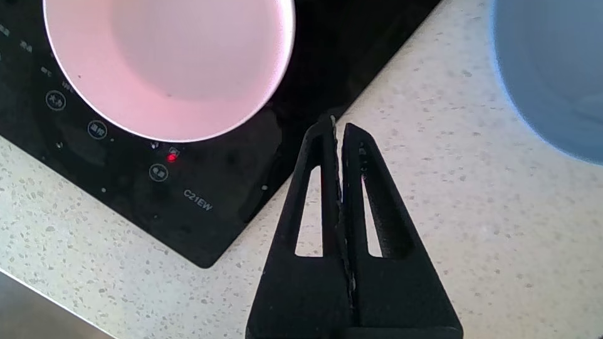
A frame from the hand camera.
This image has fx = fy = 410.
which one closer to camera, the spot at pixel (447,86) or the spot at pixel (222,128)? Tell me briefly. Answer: It looks like the spot at pixel (222,128) is nearer.
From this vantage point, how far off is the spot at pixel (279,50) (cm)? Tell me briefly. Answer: Somewhere near 21.6 centimeters.
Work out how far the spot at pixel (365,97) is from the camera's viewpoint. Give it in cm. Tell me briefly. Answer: It's roughly 26.7 centimeters from the lens.
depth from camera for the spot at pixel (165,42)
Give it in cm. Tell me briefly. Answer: 24.0 centimeters, roughly.
